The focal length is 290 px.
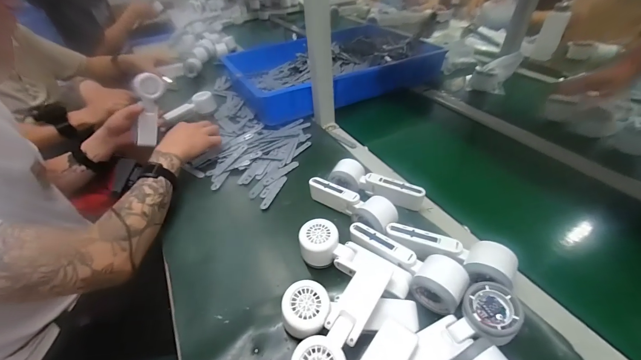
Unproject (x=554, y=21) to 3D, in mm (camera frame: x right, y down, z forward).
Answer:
(744, -505, 911)

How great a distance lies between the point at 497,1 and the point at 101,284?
1.67 m

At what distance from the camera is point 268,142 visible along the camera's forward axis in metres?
0.67

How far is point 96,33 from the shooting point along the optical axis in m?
1.43

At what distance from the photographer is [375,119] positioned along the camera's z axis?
2.654 ft

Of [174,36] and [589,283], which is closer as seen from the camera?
[589,283]

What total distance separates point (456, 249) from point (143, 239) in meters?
0.46

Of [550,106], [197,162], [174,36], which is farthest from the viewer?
[174,36]

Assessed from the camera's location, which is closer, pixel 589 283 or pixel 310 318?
pixel 310 318

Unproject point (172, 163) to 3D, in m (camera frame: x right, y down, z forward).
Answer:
(-0.272, -0.030, 0.529)

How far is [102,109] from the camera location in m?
0.80

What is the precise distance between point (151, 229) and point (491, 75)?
90.9cm

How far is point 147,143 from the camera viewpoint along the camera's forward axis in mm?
679

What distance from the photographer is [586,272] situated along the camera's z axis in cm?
78.4

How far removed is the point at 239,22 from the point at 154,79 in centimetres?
122.9

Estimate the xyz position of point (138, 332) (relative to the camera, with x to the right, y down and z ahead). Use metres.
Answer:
(-0.637, 0.534, 1.002)

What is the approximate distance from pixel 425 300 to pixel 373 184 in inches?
8.16

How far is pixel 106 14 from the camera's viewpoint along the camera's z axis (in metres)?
1.46

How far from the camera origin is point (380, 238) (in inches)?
16.12

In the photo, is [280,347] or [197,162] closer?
[280,347]

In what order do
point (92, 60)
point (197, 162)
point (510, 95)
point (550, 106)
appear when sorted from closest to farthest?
point (197, 162)
point (550, 106)
point (510, 95)
point (92, 60)

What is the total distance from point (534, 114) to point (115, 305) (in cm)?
144.5

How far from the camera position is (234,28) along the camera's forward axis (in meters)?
1.67
